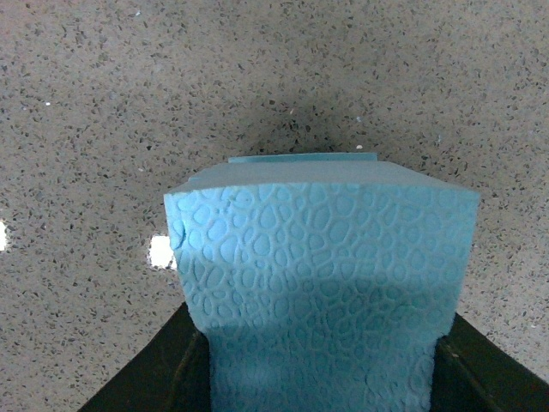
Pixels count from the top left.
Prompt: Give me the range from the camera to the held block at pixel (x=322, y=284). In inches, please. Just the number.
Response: 2.7

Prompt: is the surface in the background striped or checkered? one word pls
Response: Speckled

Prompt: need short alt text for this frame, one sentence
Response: A textured light blue object between dark gripper fingers over a speckled grey surface.

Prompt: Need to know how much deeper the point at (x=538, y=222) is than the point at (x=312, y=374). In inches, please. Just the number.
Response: 5.3

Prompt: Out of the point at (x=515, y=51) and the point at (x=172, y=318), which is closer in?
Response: point at (x=172, y=318)

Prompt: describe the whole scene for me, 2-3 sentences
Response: A light blue object with a pebbled, cell-like texture fills the lower middle of the view, with dark gripper parts on either side of it. Behind it is a grey speckled surface with a few bright spots of reflected light. Nothing else is sitting on the surface in view.

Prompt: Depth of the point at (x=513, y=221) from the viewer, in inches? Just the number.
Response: 8.1

